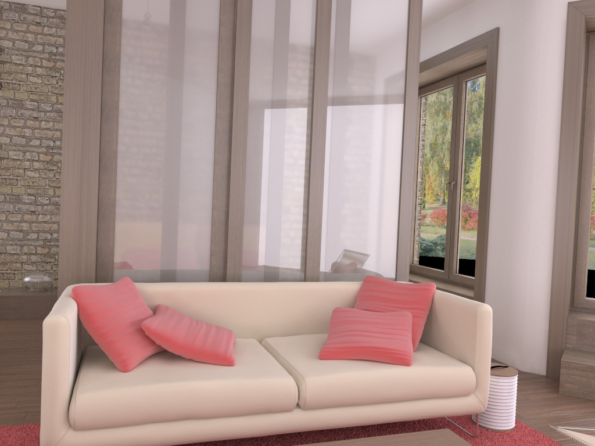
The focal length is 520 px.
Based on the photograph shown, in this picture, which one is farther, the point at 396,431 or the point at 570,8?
the point at 570,8

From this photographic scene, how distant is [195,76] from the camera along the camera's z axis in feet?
10.9

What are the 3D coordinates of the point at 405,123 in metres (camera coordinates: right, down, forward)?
(0.77, -0.71, 3.70)

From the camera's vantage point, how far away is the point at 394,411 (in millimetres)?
2577

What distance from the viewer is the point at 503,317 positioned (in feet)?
14.2

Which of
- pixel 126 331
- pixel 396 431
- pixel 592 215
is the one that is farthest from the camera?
pixel 592 215

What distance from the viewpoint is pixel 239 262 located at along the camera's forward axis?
3407 mm

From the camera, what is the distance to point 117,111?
10.4 ft

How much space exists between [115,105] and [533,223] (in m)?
3.20

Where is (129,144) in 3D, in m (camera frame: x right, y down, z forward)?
(-1.04, -0.49, 3.21)

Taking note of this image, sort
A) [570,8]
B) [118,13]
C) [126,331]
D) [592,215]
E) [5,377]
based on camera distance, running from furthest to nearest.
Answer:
[592,215] → [570,8] → [5,377] → [118,13] → [126,331]

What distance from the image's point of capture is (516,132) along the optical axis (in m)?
4.27

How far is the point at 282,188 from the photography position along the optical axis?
3491mm

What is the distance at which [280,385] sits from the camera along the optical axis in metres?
2.37

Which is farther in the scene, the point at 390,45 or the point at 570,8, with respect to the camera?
the point at 570,8

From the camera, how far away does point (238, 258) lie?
3402 mm

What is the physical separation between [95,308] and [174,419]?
26.2 inches

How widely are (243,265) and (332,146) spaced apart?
1.02 meters

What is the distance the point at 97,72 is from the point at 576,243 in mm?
3824

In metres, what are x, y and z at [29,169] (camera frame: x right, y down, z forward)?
(-2.85, -0.57, 5.48)

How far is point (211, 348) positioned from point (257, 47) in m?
1.98

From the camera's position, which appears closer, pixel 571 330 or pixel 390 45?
pixel 390 45

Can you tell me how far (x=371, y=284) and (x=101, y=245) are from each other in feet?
5.58
